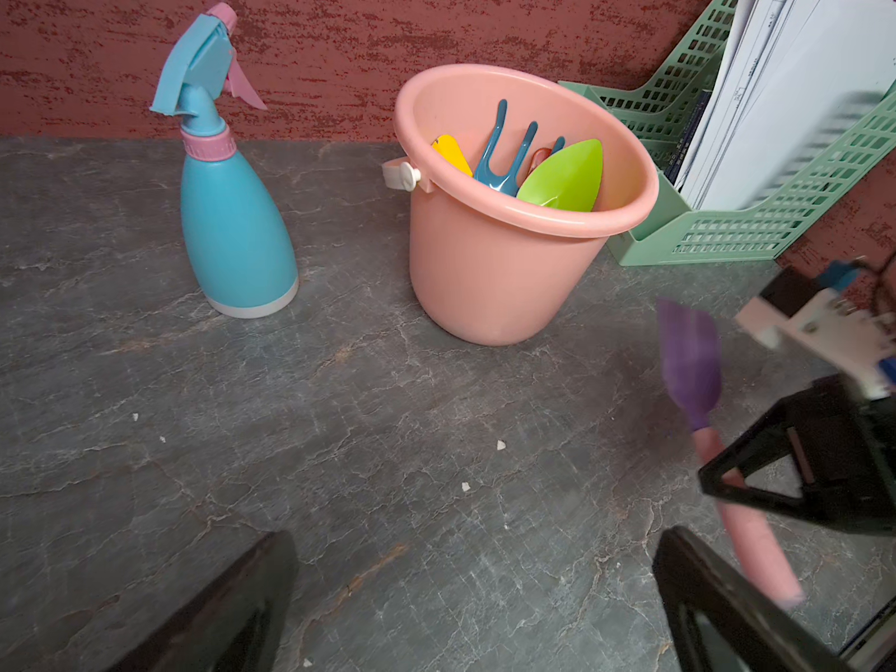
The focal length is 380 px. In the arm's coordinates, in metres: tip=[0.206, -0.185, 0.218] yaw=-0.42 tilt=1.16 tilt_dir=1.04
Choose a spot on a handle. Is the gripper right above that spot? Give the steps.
Handle: at (765, 565)
Going straight down, the gripper lands at: (402, 615)
Offset right in the image ≈ 0.209 m
Offset up in the image ≈ 0.019 m
Image right, in the arm's axes = (cos(yaw), sin(yaw)) = (cos(-0.42), sin(-0.42)) = (0.913, -0.408)
Image up, in the arm's axes = (-sin(yaw), cos(yaw)) = (0.408, 0.913)
Move = offset right × image right + offset up × image up = 0.209 × (0.913, -0.408) + 0.019 × (0.408, 0.913) = (0.199, -0.068) m
New position = tip + move = (0.206, -0.185) + (0.199, -0.068) = (0.405, -0.253) m
Length of the move = √(0.199² + (-0.068)²) = 0.210 m
Lined up (within 0.02 m)? 0.210 ≥ 0.02, so no
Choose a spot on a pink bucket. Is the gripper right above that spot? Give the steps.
Pink bucket: at (500, 255)
Going straight down, the gripper lands at: (402, 615)
Offset right in the image ≈ 0.037 m
Offset up in the image ≈ 0.198 m
Image right, in the arm's axes = (cos(yaw), sin(yaw)) = (cos(-0.42), sin(-0.42)) = (0.913, -0.408)
Image up, in the arm's axes = (-sin(yaw), cos(yaw)) = (0.408, 0.913)
Move = offset right × image right + offset up × image up = 0.037 × (0.913, -0.408) + 0.198 × (0.408, 0.913) = (0.115, 0.166) m
New position = tip + move = (0.206, -0.185) + (0.115, 0.166) = (0.321, -0.019) m
Length of the move = √(0.115² + 0.166²) = 0.202 m
Lined up (within 0.02 m)? 0.202 ≥ 0.02, so no
